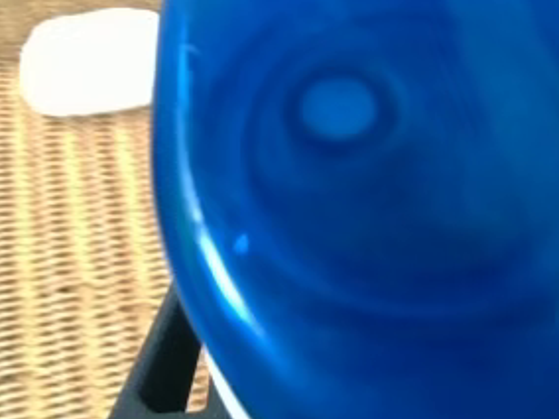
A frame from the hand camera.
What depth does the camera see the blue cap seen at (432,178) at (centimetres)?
5.7 cm

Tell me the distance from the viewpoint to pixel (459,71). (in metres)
0.061 m

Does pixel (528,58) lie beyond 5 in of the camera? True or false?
false

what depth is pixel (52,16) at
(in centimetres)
38.4 cm

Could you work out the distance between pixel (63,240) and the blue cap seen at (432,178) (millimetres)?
325 mm

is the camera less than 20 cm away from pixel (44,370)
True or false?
false

